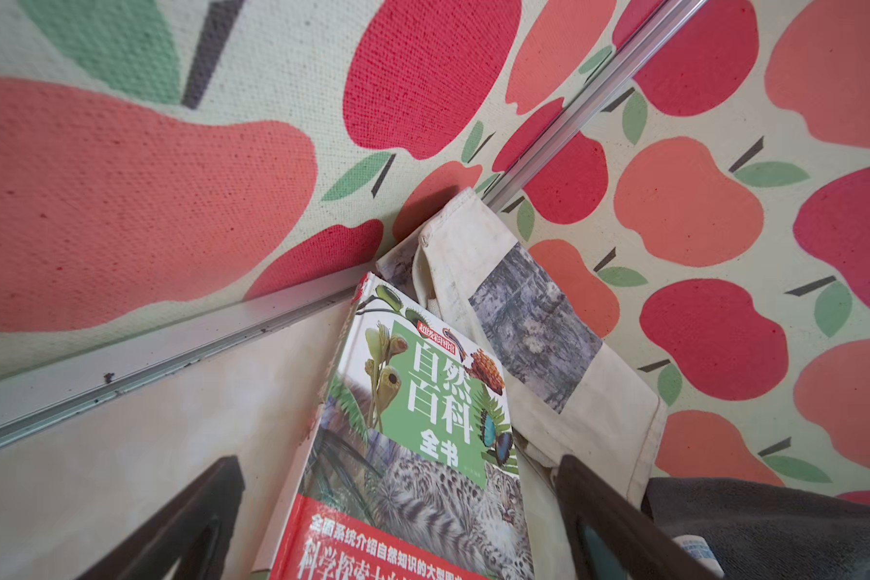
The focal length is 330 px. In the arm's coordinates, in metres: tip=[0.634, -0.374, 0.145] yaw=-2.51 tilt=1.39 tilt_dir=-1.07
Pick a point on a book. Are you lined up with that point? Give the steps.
Book: pixel (400, 503)
Spot straight below the gripper: (270, 551)
Offset right in the image ≈ 0.070 m
Offset up in the image ≈ 0.031 m
Image right, in the arm's axes = (cos(yaw), sin(yaw)) = (cos(-2.51), sin(-2.51)) = (-0.807, -0.590)
Image up, in the arm's axes = (-sin(yaw), cos(yaw)) = (0.590, -0.807)
Move = offset right × image right + offset up × image up = 0.070 × (-0.807, -0.590) + 0.031 × (0.590, -0.807) = (-0.038, -0.066) m
Goal = tip + move = (0.634, -0.374) + (-0.038, -0.066) = (0.596, -0.440) m
Length of the move = √((-0.038)² + (-0.066)²) = 0.076 m
Lined up (within 0.02 m)? 0.076 ≥ 0.02, so no
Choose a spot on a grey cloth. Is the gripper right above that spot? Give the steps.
Grey cloth: pixel (774, 531)
Spot straight below the gripper: (270, 551)
Offset right in the image ≈ 0.327 m
Offset up in the image ≈ 0.034 m
Image right, in the arm's axes = (cos(yaw), sin(yaw)) = (cos(-2.51), sin(-2.51)) = (-0.807, -0.590)
Image up, in the arm's axes = (-sin(yaw), cos(yaw)) = (0.590, -0.807)
Move = offset right × image right + offset up × image up = 0.327 × (-0.807, -0.590) + 0.034 × (0.590, -0.807) = (-0.244, -0.220) m
Goal = tip + move = (0.634, -0.374) + (-0.244, -0.220) = (0.390, -0.594) m
Length of the move = √((-0.244)² + (-0.220)²) = 0.329 m
Lined up (within 0.02 m)? 0.329 ≥ 0.02, so no
